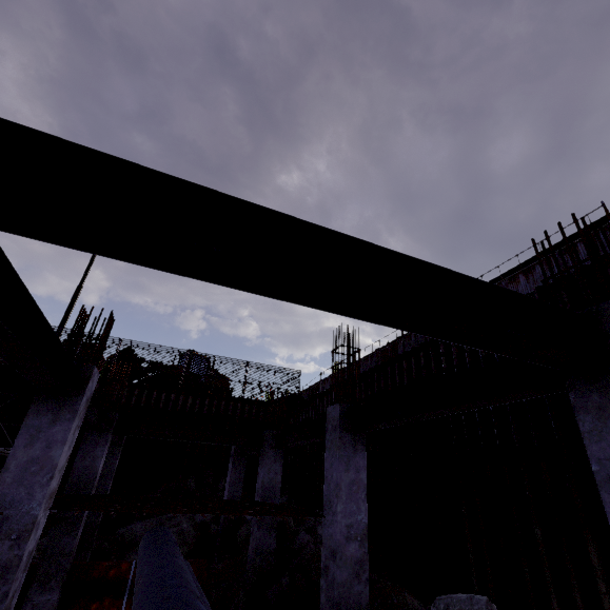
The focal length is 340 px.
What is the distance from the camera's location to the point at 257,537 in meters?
9.74

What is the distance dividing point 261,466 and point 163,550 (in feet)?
19.1

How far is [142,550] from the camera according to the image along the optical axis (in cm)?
605

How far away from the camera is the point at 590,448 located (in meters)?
2.69

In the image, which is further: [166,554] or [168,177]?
[166,554]

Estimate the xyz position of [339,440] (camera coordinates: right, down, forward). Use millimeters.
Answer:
(680, 2616, 6566)

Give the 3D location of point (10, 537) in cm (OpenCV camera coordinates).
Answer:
(-370, 292, 443)

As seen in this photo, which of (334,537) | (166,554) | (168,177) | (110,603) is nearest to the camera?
(168,177)

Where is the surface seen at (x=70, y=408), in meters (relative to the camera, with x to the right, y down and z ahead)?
(-3.51, 1.54, 5.19)

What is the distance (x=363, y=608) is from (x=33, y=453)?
219 inches

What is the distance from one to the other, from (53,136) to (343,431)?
20.9ft

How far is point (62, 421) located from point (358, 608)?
546cm

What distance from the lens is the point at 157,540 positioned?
235 inches

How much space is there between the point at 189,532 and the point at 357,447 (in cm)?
1207

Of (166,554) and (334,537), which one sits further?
(334,537)

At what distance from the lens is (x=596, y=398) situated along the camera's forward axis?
272 cm

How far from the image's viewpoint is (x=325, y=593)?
5817mm

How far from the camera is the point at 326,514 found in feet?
20.9

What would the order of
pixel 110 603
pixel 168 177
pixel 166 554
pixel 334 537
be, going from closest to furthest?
pixel 168 177 → pixel 166 554 → pixel 334 537 → pixel 110 603

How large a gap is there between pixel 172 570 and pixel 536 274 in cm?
1239

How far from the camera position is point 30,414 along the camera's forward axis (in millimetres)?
4992

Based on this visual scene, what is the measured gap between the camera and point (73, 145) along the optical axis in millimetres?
1590
